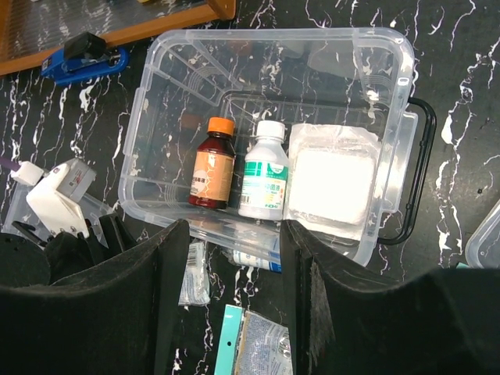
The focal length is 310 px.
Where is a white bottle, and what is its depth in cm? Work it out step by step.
Pixel: (266, 163)
Opposite edges: (260, 218), (271, 121)
Size in the image = √((271 - 260)² + (218 - 121)²) = 98 px
Real size ≈ 9.8 cm
Depth = focal length × real size / size in the image = 310 × 9.8 / 98 = 31.0 cm
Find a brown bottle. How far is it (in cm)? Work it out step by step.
Pixel: (212, 175)
Opposite edges: (207, 207), (222, 118)
Size in the image = √((222 - 207)² + (207 - 118)²) = 90 px
Real size ≈ 9.8 cm
Depth = focal length × real size / size in the image = 310 × 9.8 / 90 = 33.8 cm
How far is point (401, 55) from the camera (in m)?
0.187
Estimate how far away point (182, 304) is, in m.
0.373
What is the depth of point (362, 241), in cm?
19.1
